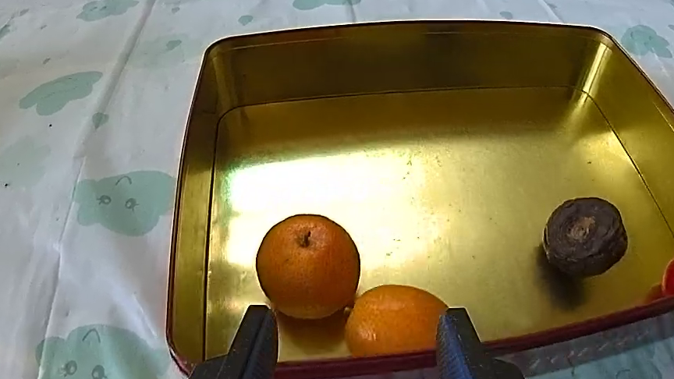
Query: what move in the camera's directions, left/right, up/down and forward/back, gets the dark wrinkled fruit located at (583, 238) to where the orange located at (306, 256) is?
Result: 11.6 centimeters left / 0.4 centimeters down / 1.4 centimeters back
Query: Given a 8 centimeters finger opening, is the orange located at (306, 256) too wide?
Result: no
